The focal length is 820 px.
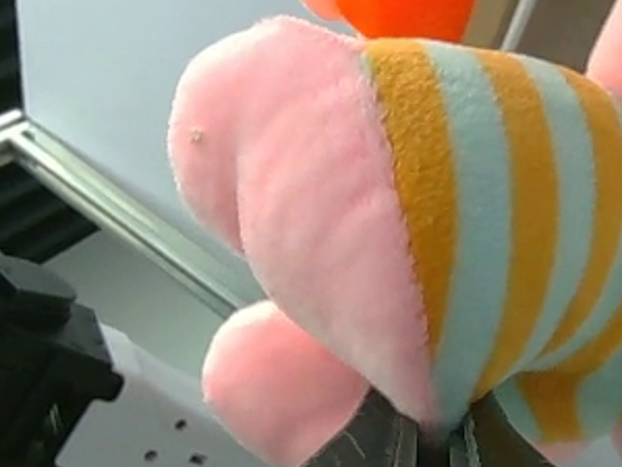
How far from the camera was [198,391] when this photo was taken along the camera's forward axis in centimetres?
39.9

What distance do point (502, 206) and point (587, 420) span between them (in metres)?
0.05

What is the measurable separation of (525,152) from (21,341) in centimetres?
27.2

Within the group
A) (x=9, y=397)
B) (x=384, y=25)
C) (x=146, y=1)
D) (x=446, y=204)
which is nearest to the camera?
(x=446, y=204)

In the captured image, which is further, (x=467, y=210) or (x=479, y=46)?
(x=479, y=46)

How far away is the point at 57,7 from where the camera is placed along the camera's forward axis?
73.3 cm

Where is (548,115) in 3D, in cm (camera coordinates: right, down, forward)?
(3.2, -1.6, 10.8)

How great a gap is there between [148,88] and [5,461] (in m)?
0.42

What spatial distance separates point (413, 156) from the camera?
0.339 ft

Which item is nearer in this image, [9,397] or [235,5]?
[9,397]

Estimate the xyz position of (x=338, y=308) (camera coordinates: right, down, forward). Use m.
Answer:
(0.004, 0.010, 0.109)

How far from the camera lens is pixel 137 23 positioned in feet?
2.23

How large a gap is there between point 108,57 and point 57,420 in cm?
43.5

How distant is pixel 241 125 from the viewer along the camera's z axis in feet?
0.38

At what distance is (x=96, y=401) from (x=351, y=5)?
202 mm

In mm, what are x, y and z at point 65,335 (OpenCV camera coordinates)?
(-99, 42, 351)

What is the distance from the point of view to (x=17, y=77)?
235.1 cm

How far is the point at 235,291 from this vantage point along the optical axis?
735mm

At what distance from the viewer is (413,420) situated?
10.9 cm

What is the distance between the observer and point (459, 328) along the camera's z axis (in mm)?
105

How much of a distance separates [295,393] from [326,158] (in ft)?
0.15

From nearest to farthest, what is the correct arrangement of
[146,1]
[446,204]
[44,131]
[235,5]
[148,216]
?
[446,204] → [235,5] → [146,1] → [148,216] → [44,131]

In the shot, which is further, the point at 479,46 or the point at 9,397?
the point at 9,397
